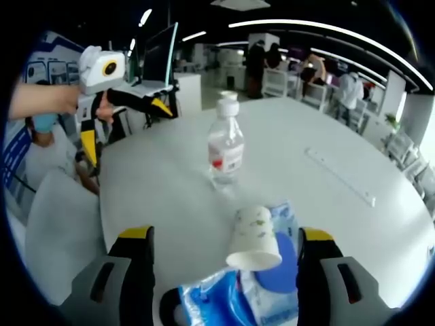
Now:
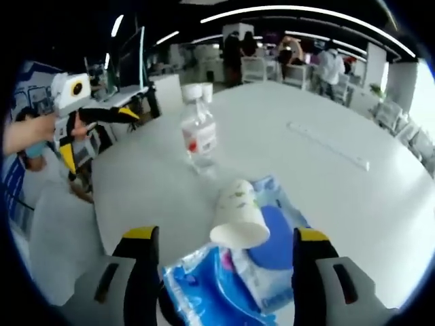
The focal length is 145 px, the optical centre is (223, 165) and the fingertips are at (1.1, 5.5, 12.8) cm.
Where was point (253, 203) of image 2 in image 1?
[271, 232]
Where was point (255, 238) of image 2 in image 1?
[267, 264]
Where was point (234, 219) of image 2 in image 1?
[255, 249]
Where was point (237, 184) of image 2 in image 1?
[258, 211]
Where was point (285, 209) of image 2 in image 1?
[295, 238]
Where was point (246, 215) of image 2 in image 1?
[265, 245]
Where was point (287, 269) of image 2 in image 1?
[290, 292]
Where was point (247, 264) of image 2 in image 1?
[252, 285]
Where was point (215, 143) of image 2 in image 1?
[239, 164]
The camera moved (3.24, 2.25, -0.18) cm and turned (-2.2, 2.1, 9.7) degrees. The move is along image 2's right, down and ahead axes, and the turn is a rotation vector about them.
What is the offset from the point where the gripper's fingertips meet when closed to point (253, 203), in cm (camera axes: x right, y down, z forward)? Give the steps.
Match in image 1: (271, 232)
Lens distortion: too large to triangulate
Depth ≈ 17.0 cm
Right of the camera ≈ 3.6 cm
Down from the camera ≈ 4.6 cm
From the fingertips = (right, down, depth) - fingertips = (3.6, 4.6, 17.0) - (1.1, 5.5, 12.8) = (2.5, -0.9, 4.2) cm
Between the fingers? no
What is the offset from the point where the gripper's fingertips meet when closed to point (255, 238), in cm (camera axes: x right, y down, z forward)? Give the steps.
Match in image 1: (267, 264)
Lens distortion: too large to triangulate
Depth ≈ 16.0 cm
Right of the camera ≈ 4.0 cm
Down from the camera ≈ 9.1 cm
From the fingertips = (right, down, depth) - fingertips = (4.0, 9.1, 16.0) - (1.1, 5.5, 12.8) = (2.9, 3.6, 3.2) cm
Between the fingers? no
